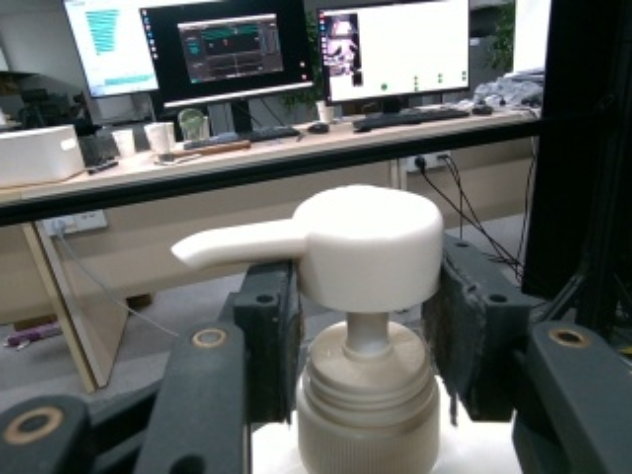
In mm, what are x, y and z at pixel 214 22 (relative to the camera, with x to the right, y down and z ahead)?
(-382, -807, 1617)

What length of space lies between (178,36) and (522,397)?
5.840 ft

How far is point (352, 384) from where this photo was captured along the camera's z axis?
0.084m

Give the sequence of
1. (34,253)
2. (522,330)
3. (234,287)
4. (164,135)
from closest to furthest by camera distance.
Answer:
1. (522,330)
2. (34,253)
3. (164,135)
4. (234,287)

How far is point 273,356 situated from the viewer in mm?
77

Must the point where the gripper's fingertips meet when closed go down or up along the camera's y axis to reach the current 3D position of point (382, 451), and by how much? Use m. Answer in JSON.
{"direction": "down", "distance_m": 0.034}

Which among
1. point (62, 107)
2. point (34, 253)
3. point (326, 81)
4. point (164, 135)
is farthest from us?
point (62, 107)

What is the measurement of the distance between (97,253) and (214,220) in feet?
1.224

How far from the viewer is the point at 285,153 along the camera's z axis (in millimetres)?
1423

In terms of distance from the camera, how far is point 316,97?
181.0 cm

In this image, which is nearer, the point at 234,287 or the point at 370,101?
the point at 370,101

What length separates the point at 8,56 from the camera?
185.43 inches

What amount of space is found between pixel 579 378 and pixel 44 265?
59.53 inches

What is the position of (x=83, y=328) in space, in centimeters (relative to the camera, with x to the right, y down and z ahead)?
(-77.2, 30.6, 143.9)

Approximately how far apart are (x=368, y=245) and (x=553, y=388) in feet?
0.119

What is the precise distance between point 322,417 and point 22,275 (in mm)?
1515

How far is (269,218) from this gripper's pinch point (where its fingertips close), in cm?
138.0

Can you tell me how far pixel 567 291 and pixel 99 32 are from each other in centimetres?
375.6

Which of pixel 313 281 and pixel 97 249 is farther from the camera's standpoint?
pixel 97 249

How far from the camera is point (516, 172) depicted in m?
1.705

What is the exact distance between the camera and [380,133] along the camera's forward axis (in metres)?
1.493

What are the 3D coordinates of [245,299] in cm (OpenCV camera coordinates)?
(-1.2, 1.1, 7.7)

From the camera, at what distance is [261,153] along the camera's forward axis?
54.85 inches

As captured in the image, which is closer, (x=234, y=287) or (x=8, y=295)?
(x=8, y=295)

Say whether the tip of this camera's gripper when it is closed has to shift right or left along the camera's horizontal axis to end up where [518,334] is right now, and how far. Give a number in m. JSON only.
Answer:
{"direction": "right", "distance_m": 0.023}

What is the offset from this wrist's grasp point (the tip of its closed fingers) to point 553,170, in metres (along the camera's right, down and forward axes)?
(0.696, -0.205, 1.137)

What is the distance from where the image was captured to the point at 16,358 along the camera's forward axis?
1746mm
